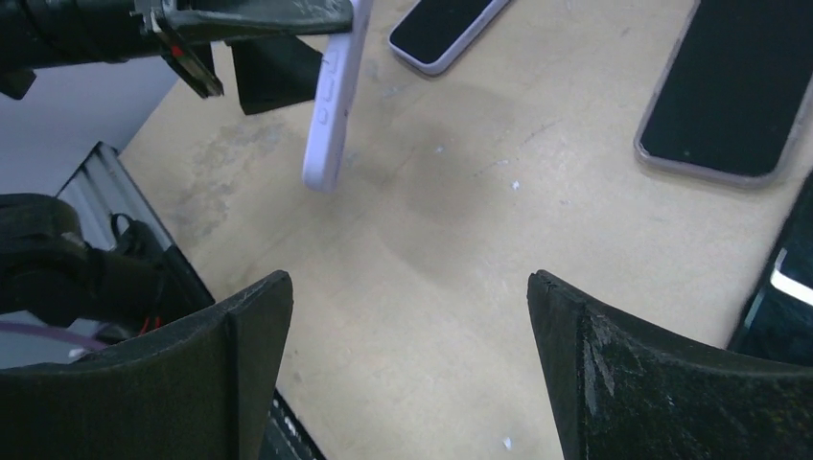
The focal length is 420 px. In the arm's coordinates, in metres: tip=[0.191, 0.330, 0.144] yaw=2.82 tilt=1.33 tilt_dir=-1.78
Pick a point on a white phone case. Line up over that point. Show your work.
White phone case: at (345, 43)
Spot straight below the gripper: (503, 338)
Error right in the picture ≈ -0.032 m
Error up in the picture ≈ 0.124 m
Picture right, in the arm's axes = (cos(yaw), sin(yaw)) = (cos(2.82), sin(2.82)) = (-0.949, 0.316)
Picture up, in the arm's axes = (-sin(yaw), cos(yaw)) = (-0.316, -0.949)
Move = error right · picture right + error up · picture up = -0.032 · (-0.949, 0.316) + 0.124 · (-0.316, -0.949) = (-0.009, -0.128) m
Target = tip + move = (0.191, 0.330) + (-0.009, -0.128) = (0.182, 0.202) m
Distance to move = √((-0.009)² + (-0.128)²) = 0.128 m
Lined up before moving (within 0.02 m)? 0.128 ≥ 0.02, so no
